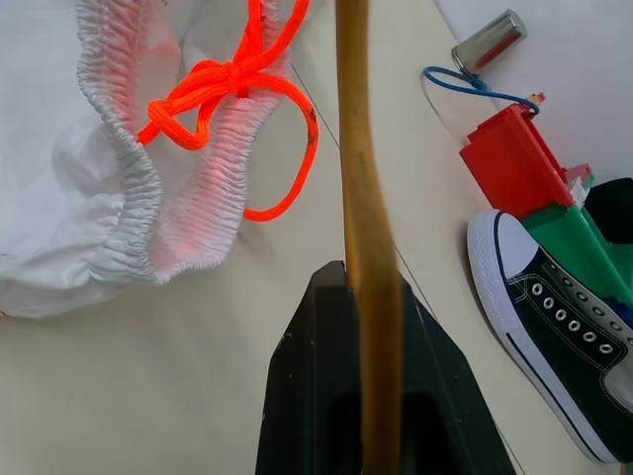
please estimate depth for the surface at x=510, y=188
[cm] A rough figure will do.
It's about 41 centimeters away.

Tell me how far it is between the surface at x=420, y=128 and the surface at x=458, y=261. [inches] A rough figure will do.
Close to 6 inches.

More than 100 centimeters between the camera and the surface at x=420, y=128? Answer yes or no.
no

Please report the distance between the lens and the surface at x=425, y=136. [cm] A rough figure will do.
The surface at x=425, y=136 sits about 40 centimeters away.

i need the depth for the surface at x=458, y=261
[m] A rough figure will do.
Somewhere near 0.35 meters.

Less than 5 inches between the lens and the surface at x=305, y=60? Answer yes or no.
no

